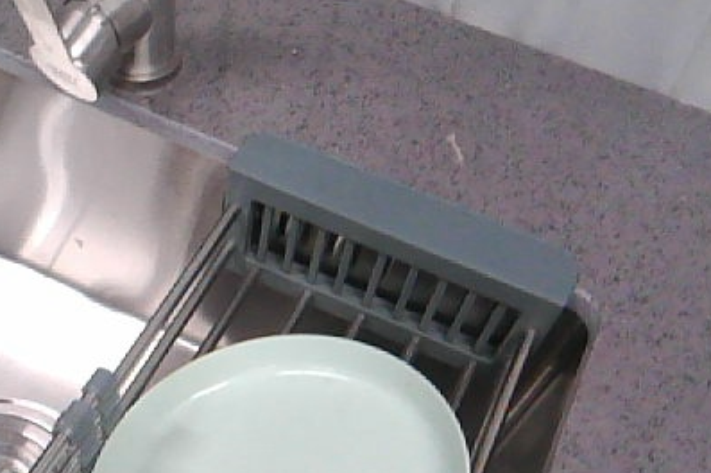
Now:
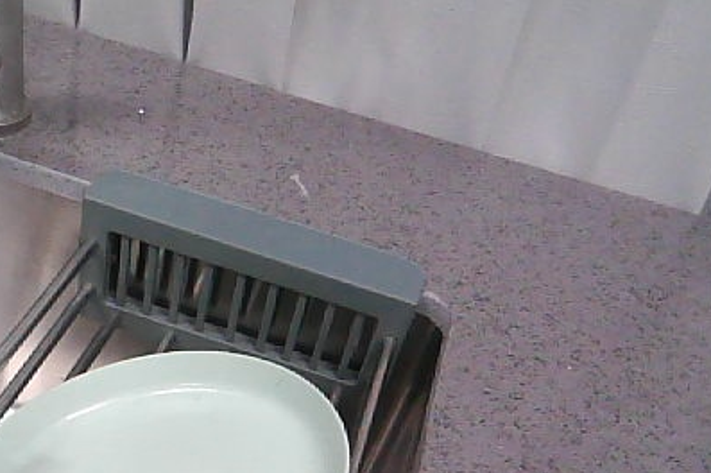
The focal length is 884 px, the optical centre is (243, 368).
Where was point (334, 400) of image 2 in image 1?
[465, 382]
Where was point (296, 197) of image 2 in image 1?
[449, 165]
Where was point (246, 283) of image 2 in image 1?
[387, 259]
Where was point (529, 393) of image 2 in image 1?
[669, 420]
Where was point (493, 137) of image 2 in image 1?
[685, 82]
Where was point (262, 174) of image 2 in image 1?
[416, 131]
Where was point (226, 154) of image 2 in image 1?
[380, 105]
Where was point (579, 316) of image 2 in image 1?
out of view
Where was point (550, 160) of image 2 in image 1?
out of view
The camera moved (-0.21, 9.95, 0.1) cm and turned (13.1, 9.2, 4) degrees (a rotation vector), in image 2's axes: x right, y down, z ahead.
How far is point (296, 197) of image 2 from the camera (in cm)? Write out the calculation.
Match in image 1: (449, 165)
Lens distortion: small
With the camera's turn undone = (449, 165) rotated by (-13.1, -9.2, -4) degrees = (293, 365)
Shift in y = 365 - 197 = 168 px
Pixels from centre = 365 - 368 = -3 px
Depth = (focal length * move down - pixels from centre * move ahead) / shift = (884 * 9.95 - (-3) * 0.1) / 168 = (8795.8 - (-0.3)) / 168 = 8796.1 / 168 = 52.4 cm
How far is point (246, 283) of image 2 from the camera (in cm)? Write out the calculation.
Match in image 1: (387, 259)
Lens distortion: small
With the camera's turn undone = (387, 259) rotated by (-13.1, -9.2, -4) degrees = (242, 458)
Shift in y = 458 - 283 = 175 px
Pixels from centre = 458 - 368 = 90 px
Depth = (focal length * move down - pixels from centre * move ahead) / shift = (884 * 9.95 - 90 * 0.1) / 175 = (8795.8 - 9) / 175 = 8786.8 / 175 = 50.2 cm
